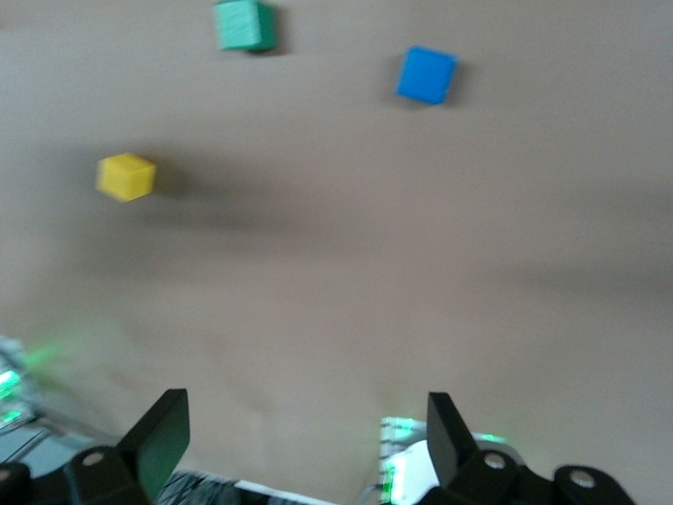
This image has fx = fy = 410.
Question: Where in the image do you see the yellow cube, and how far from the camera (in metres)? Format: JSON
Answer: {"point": [126, 176], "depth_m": 0.586}

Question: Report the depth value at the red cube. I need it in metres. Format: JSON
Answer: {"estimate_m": null}

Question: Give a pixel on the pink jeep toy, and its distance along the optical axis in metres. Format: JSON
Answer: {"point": null, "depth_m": null}

